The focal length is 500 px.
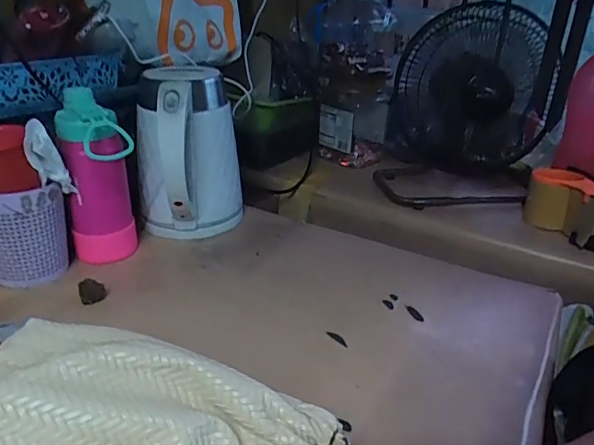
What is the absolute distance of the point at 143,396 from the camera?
12.55 inches

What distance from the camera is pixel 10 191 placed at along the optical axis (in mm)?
529

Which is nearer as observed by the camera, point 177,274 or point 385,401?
point 385,401

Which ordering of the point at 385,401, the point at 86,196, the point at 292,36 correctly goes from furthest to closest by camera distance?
the point at 292,36 → the point at 86,196 → the point at 385,401

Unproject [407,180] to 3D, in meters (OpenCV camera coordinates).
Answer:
(0.215, -0.081, 0.968)

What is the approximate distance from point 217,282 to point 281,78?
0.602m

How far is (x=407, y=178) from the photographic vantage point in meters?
0.974

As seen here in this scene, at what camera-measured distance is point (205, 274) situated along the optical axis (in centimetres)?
61.8

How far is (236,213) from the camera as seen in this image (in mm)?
731

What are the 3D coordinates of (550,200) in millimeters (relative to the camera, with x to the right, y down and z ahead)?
(408, -36, 800)

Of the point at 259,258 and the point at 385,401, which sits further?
the point at 259,258

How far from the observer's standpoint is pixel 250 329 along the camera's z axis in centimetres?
50.9

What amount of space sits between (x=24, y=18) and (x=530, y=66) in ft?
3.052

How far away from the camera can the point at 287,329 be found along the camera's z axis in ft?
1.694

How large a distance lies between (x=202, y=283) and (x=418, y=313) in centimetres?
25.4

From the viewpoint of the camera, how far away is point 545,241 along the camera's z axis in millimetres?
788

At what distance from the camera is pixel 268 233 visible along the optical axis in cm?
72.5

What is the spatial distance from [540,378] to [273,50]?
0.818 meters

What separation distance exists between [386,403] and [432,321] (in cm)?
13.4

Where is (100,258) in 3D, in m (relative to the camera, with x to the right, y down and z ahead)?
(-0.254, 0.047, 0.643)

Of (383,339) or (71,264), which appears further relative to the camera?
(71,264)

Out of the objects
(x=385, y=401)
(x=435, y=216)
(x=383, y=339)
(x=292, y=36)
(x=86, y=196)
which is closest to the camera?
(x=385, y=401)

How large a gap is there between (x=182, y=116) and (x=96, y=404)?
1.212 ft
